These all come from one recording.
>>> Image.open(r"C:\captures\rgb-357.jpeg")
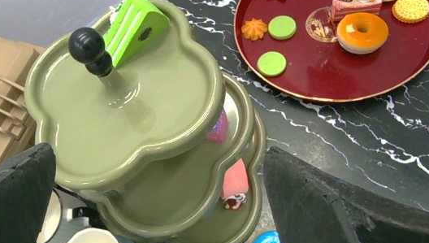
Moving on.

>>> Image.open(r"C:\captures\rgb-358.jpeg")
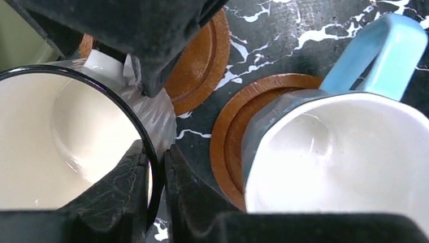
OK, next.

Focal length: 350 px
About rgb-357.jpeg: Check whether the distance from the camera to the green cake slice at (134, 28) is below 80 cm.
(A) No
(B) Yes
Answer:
(B) Yes
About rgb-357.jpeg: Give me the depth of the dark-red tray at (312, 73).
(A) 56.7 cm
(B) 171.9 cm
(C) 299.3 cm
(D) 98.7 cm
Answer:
(A) 56.7 cm
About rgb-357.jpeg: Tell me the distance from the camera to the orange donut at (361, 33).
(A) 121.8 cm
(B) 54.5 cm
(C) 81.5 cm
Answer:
(B) 54.5 cm
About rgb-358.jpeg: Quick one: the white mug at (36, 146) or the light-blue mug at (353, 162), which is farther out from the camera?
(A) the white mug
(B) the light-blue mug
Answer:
(B) the light-blue mug
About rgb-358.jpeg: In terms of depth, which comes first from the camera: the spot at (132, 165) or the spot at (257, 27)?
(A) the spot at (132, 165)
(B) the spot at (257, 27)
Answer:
(A) the spot at (132, 165)
